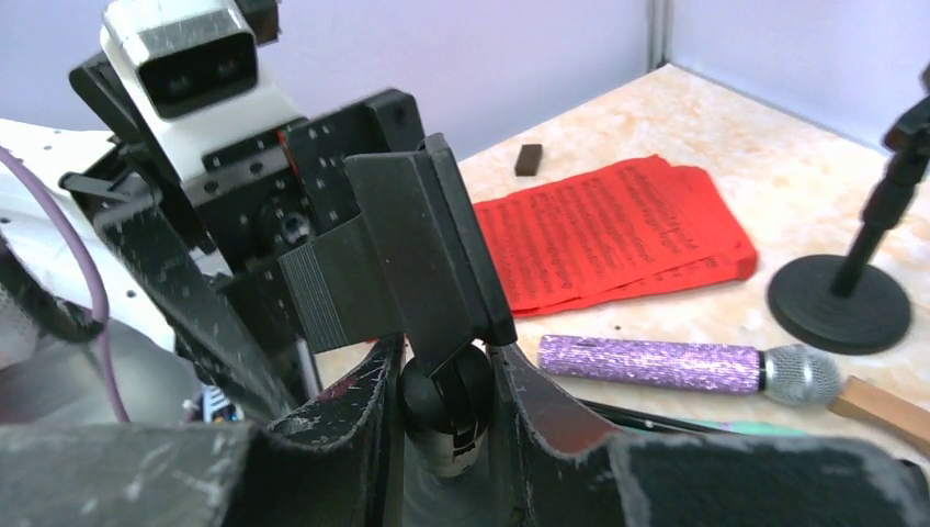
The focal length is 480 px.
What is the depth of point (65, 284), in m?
0.379
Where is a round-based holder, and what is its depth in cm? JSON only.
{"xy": [853, 324], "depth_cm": 41.1}
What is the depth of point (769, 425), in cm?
38.5
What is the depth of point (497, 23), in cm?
70.5
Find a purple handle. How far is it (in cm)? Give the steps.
Location: (718, 368)
Opposite edges: (539, 358), (762, 371)
Size in pixels = √((762 - 539)² + (371 - 358)²) = 223 px
Actual size ≈ 18.2 cm
Depth = focal length · actual size / size in pixels = 480 · 18.2 / 223 = 39.2 cm
